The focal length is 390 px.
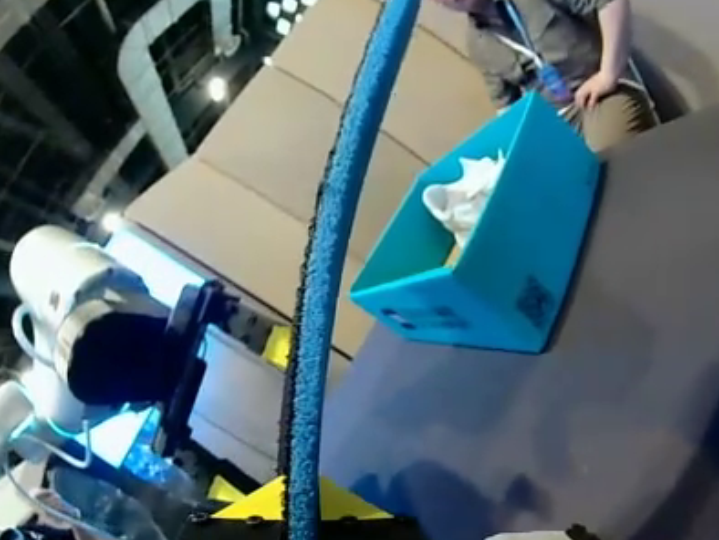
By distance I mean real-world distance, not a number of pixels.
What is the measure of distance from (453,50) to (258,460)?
294.7 cm

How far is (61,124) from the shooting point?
11.178 ft

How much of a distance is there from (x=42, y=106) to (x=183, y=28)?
2.185m

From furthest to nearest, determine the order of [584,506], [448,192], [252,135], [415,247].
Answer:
1. [252,135]
2. [415,247]
3. [448,192]
4. [584,506]

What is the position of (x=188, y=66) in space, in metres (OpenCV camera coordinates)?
(-2.392, -3.218, 4.849)

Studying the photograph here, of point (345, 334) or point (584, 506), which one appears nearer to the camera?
point (584, 506)

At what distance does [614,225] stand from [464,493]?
340 millimetres

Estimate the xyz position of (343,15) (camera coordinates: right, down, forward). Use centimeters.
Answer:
(-3.2, -175.8, 221.7)

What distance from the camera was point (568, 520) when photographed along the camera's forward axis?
0.213 meters

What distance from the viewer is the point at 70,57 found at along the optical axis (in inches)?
114.86

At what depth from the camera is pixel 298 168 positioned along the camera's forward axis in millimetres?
2310

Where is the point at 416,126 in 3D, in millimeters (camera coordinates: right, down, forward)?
(400, -961, 2431)

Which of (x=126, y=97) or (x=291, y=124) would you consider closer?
(x=291, y=124)

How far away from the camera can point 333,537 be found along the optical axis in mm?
68

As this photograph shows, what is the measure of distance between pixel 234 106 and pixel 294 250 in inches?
41.20

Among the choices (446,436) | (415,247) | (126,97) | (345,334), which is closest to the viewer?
(446,436)

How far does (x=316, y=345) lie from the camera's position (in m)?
0.070

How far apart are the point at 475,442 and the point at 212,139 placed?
7.644ft

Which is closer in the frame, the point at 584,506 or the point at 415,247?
the point at 584,506

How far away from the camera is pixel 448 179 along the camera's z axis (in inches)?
27.45

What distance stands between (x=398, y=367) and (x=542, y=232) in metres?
0.369

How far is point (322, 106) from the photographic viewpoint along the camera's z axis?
2347 mm

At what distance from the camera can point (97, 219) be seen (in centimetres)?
489.6
